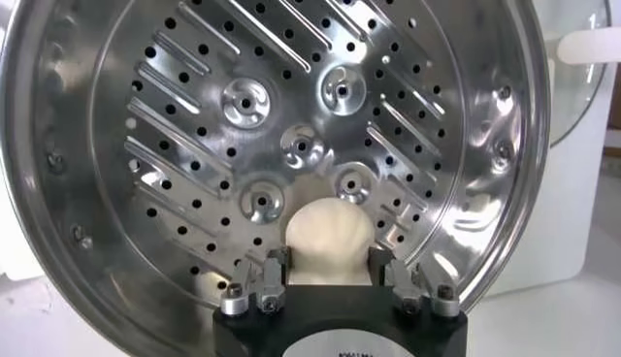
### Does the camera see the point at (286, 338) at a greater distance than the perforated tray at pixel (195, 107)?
No.

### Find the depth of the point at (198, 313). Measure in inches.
About 9.0 in.

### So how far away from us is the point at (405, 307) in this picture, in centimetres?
About 14.5 cm.

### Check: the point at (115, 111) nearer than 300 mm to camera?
Yes.

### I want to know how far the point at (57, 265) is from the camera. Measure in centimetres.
About 15.8 cm.

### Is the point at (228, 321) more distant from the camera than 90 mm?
Yes.

